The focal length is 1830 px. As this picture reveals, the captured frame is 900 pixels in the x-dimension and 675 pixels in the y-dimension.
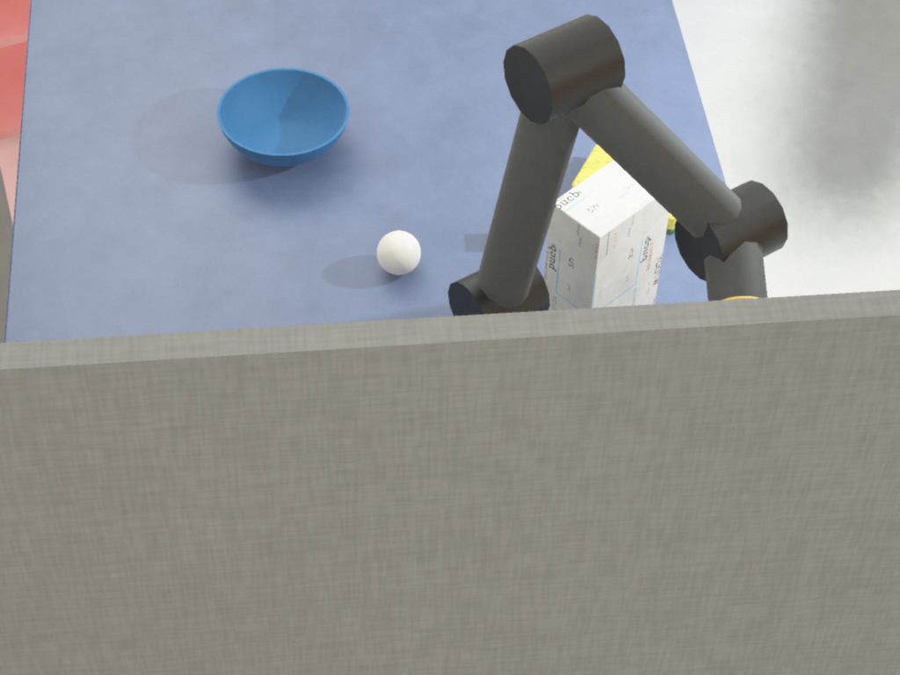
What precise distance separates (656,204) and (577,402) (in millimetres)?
568

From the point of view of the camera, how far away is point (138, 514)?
3.745 feet

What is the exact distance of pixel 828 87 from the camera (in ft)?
9.661

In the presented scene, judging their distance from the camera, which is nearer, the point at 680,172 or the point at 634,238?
the point at 680,172

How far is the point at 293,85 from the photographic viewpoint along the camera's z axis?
1.926m

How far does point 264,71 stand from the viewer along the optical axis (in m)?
1.914

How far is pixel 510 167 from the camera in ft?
4.687

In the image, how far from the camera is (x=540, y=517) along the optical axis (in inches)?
46.78

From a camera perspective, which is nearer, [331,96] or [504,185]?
[504,185]

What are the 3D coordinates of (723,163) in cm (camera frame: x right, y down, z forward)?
(42.2, -26.8, 281.7)

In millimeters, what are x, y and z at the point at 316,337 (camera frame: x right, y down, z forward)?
(-77, 0, 1050)

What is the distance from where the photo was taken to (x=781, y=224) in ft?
4.729

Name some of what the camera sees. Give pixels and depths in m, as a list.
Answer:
- ball (398, 252): 1.754 m
- box (605, 243): 1.607 m

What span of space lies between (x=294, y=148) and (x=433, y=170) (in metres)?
0.147

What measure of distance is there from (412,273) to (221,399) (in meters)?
0.733

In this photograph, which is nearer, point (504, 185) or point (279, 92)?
point (504, 185)

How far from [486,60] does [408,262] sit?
348mm

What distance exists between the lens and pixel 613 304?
169.0cm
